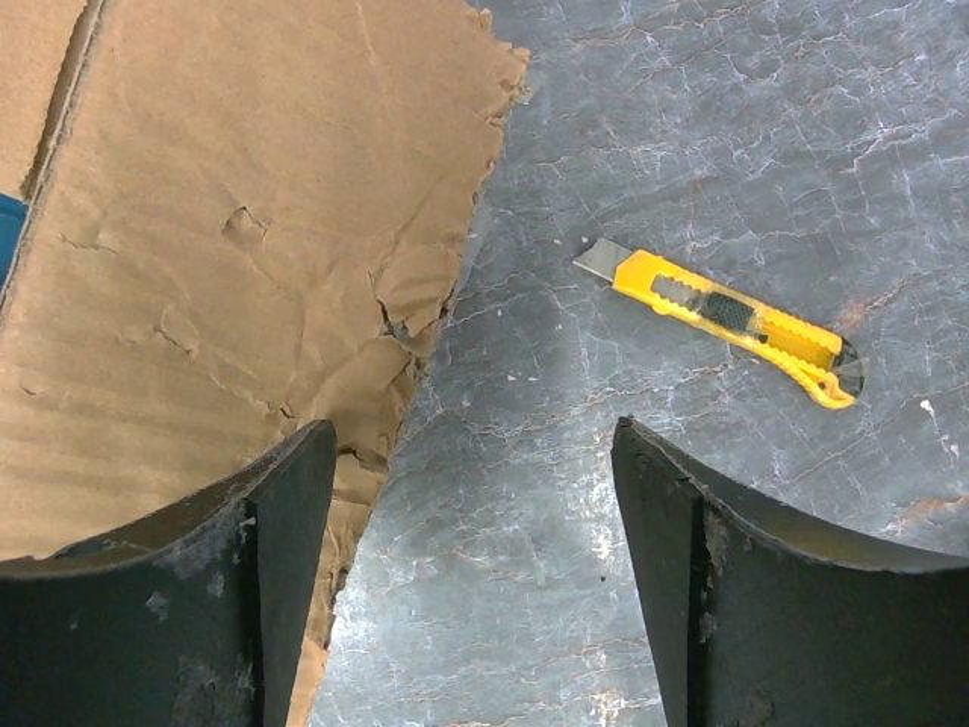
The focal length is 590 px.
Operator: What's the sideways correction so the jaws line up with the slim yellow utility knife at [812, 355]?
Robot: right by 16.1 cm
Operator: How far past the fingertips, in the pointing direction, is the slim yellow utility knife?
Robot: around 9.8 cm
